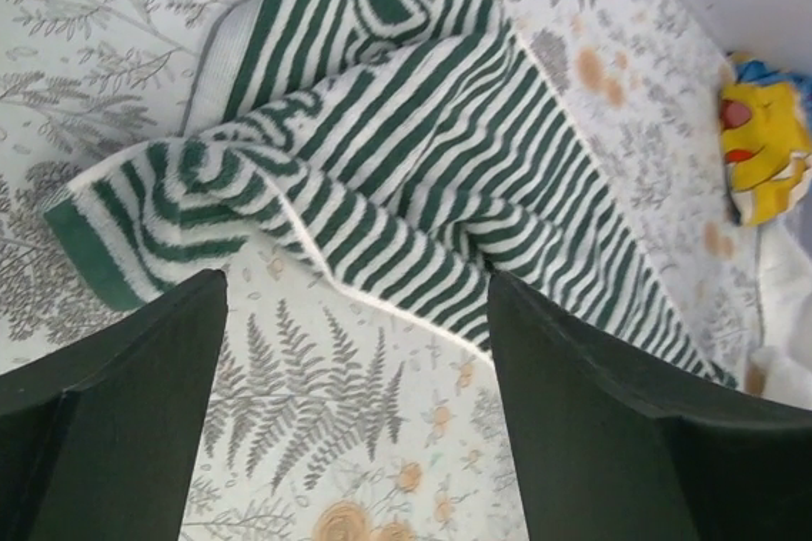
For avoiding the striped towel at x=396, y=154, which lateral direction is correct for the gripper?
left
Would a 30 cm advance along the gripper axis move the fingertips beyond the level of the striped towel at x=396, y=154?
yes
